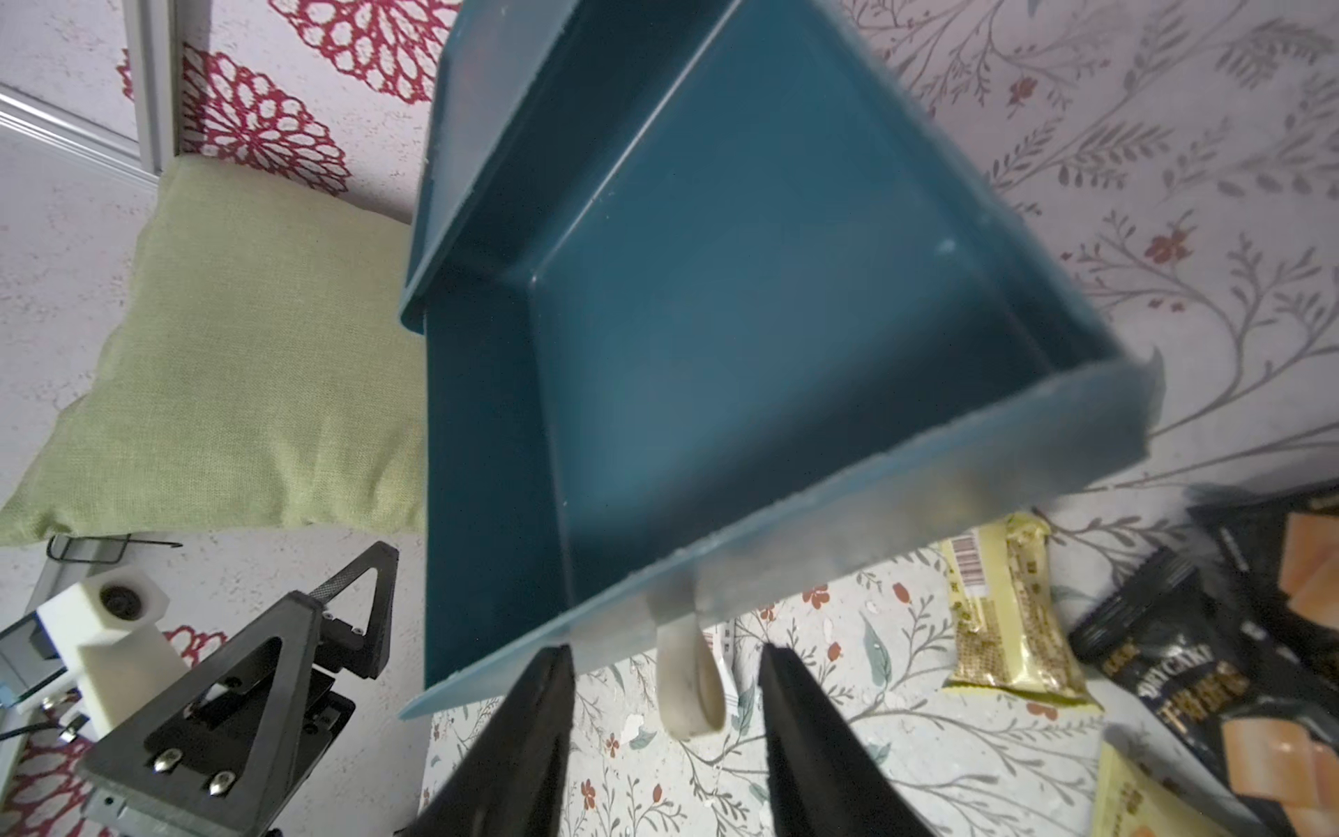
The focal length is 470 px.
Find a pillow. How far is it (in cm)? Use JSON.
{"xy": [248, 416], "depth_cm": 45.4}
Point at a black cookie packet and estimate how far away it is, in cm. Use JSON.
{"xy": [1178, 646], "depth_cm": 15.8}
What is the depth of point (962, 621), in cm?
20.9
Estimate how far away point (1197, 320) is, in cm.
18.5
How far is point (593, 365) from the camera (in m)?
0.208
